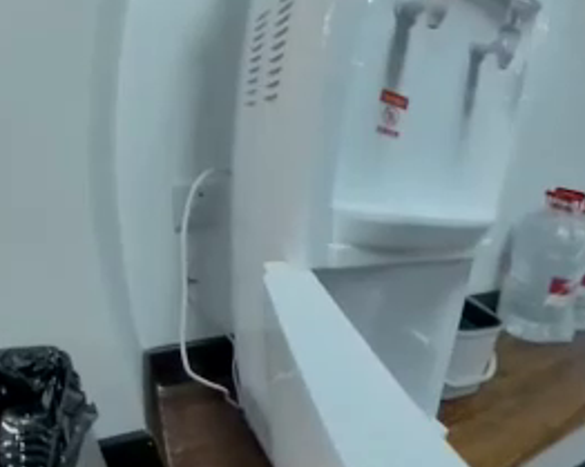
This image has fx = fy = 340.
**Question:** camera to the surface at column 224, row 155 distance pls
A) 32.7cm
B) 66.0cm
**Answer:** B)

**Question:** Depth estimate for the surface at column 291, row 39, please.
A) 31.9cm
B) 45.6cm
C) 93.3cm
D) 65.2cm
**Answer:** A)

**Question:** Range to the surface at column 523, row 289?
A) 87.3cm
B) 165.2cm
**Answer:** A)

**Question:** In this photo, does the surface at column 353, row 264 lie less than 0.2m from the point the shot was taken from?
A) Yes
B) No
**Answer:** B)

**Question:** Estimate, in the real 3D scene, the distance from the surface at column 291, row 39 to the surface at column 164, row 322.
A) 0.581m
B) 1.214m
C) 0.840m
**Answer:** A)

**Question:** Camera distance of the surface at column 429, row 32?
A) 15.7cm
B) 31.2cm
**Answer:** B)

